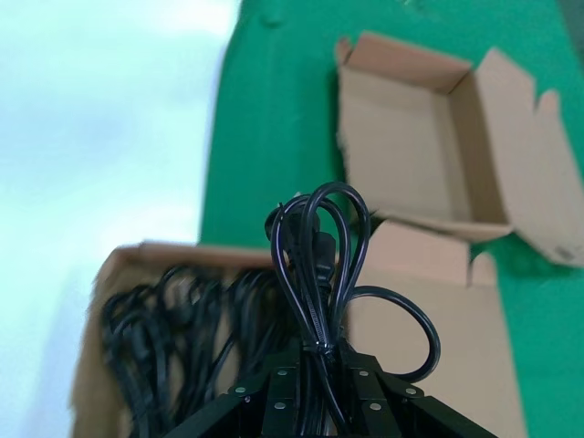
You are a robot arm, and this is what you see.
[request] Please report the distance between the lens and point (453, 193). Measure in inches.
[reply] Maybe 18.7 inches.
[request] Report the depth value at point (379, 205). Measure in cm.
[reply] That's 43.3 centimetres.
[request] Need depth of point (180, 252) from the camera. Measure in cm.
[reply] It's roughly 29.6 centimetres from the lens.
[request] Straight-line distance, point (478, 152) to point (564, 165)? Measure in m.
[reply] Around 0.196 metres.
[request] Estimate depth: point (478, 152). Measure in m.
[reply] Point (478, 152) sits about 0.472 metres away.
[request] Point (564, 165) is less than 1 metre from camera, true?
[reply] yes
